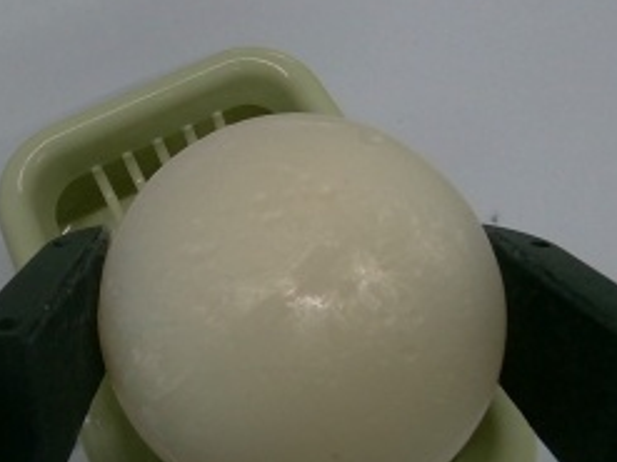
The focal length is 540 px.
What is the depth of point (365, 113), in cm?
16.9
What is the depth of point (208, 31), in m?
0.180
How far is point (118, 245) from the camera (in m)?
0.086
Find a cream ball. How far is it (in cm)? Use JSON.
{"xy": [303, 315], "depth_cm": 7.2}
